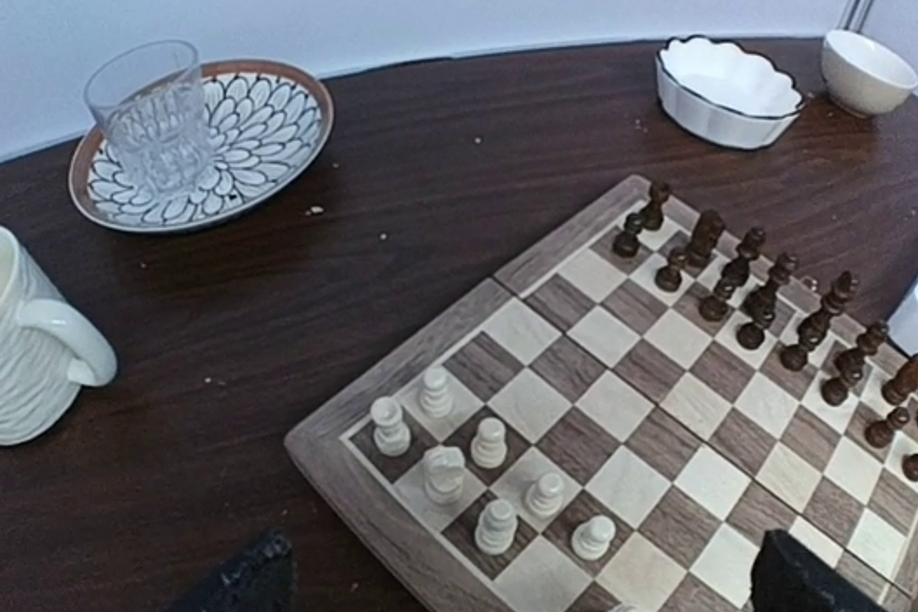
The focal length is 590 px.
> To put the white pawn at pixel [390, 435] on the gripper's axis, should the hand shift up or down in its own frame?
down
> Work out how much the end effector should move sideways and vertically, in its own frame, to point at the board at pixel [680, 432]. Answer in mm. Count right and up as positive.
75, -100
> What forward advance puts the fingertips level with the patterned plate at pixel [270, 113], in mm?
378
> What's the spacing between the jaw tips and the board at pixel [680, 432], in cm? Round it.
20
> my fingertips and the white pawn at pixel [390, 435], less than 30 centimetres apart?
Yes
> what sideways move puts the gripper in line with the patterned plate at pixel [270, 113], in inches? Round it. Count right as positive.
-8
